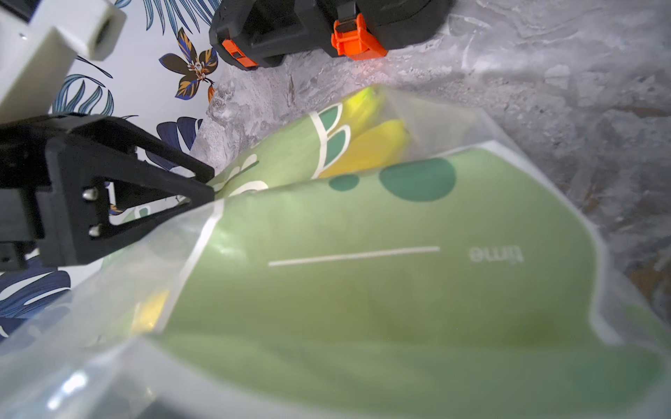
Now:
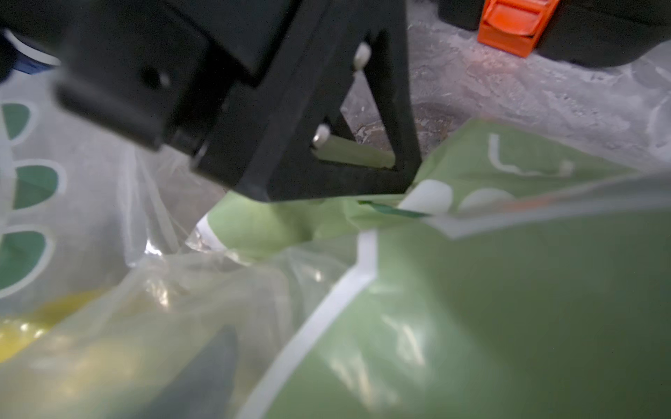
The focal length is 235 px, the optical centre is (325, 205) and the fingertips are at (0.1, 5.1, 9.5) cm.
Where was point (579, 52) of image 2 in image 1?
[409, 38]
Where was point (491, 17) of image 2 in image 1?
[345, 50]
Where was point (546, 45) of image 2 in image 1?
[387, 45]
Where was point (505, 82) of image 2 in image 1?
[376, 78]
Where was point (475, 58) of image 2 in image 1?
[359, 71]
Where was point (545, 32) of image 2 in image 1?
[379, 41]
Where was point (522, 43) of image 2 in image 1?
[371, 53]
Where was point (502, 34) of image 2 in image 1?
[357, 55]
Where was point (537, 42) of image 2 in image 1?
[381, 46]
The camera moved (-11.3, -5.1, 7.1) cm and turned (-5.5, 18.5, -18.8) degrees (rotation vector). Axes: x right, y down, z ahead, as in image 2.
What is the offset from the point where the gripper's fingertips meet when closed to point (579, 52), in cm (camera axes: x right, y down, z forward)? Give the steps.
Same point in image 1: (409, 38)
Lens distortion: small
Corrected for the turn = (409, 38) rotated by (5.5, -18.5, 18.8) degrees = (384, 44)
Parallax in x = 384 − 579 = -195 px
Pixels from centre = 384 − 325 = 59 px
Depth = (focal length × move right − pixels from centre × move ahead) ÷ parallax = (235 × (-11.3) − 59 × 7.1) ÷ (-195) = (-2655.5 − 418.9) ÷ (-195) = -3074.4 ÷ (-195) = 15.8 cm
Right of the camera ≈ 17.1 cm
Down from the camera ≈ -9.6 cm
Offset = (right, down, depth) − fingertips = (17.1, -9.6, 15.8) − (0.1, 5.1, 9.5) = (17.0, -14.7, 6.3) cm
Would the fingertips close on that exact spot? no
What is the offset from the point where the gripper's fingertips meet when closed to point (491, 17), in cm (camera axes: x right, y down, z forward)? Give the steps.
Same point in image 1: (345, 50)
Lens distortion: small
Corrected for the turn = (345, 50) rotated by (5.5, -18.5, 18.8) degrees = (325, 21)
Parallax in x = 325 − 491 = -166 px
Pixels from centre = 325 − 325 = 0 px
Depth = (focal length × move right − pixels from centre × move ahead) ÷ parallax = (235 × (-11.3) − 0 × 7.1) ÷ (-166) = (-2655.5 − 0) ÷ (-166) = -2655.5 ÷ (-166) = 16.0 cm
Right of the camera ≈ 11.4 cm
Down from the camera ≈ -11.9 cm
Offset = (right, down, depth) − fingertips = (11.4, -11.9, 16.0) − (0.1, 5.1, 9.5) = (11.3, -17.0, 6.5) cm
Would the fingertips close on that exact spot? no
